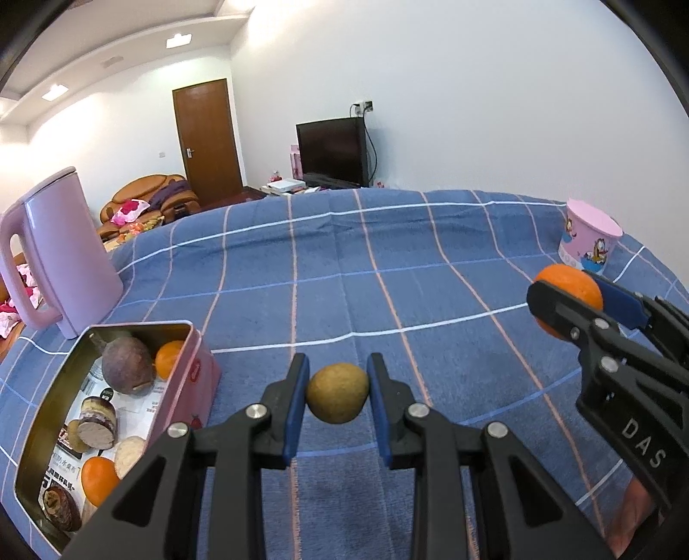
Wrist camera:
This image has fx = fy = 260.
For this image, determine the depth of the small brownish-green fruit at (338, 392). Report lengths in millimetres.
Maybe 96 mm.
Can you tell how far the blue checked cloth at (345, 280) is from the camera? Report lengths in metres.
I'd say 0.274 m.
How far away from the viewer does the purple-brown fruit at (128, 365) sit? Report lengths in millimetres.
148 mm from the camera.
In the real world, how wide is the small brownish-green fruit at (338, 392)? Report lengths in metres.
That'd be about 0.024 m.
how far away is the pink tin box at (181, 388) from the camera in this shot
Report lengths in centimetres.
That's 13.1 cm.
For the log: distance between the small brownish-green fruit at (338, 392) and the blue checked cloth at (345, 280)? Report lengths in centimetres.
approx 18.6 cm
